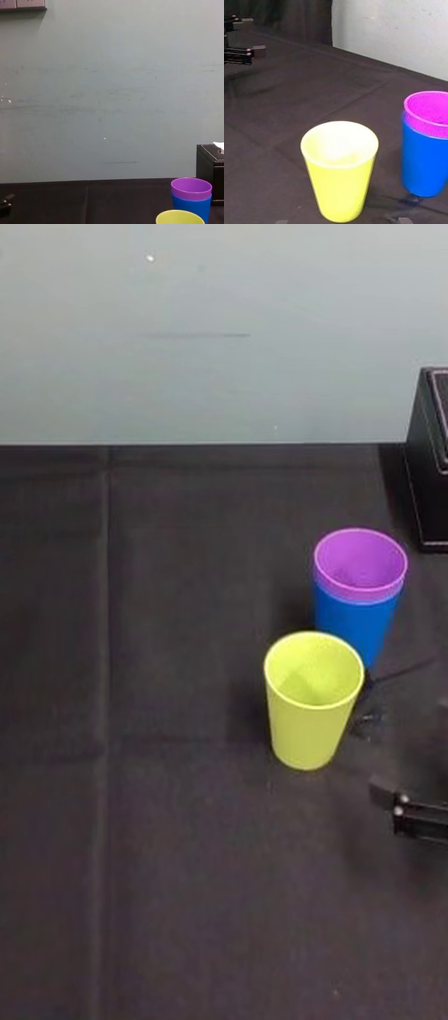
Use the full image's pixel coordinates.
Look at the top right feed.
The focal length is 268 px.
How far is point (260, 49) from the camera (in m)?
0.405
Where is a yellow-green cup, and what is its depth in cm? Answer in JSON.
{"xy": [339, 170], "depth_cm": 20.1}
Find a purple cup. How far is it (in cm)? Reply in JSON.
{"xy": [443, 112], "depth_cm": 26.9}
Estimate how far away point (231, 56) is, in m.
0.400
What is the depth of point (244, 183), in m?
0.305
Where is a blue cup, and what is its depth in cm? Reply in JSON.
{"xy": [431, 163], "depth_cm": 24.2}
